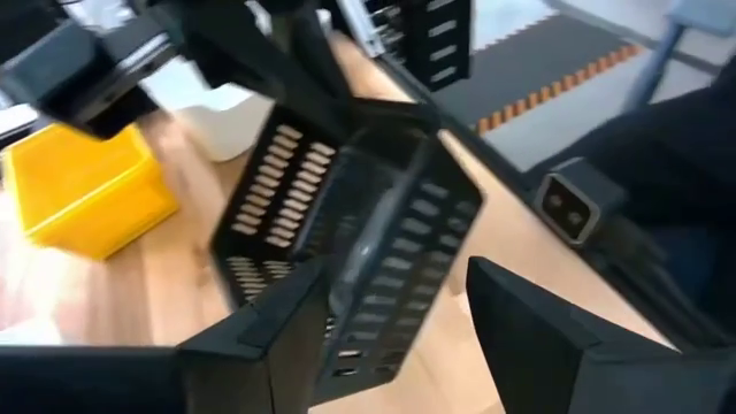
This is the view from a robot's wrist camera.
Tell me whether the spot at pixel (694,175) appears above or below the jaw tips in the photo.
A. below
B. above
B
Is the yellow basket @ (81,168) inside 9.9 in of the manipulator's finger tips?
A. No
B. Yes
A
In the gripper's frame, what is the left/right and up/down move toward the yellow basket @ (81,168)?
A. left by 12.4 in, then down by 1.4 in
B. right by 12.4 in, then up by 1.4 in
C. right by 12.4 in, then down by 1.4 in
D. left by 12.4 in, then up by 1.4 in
A
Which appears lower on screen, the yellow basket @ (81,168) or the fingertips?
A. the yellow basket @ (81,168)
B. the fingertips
B
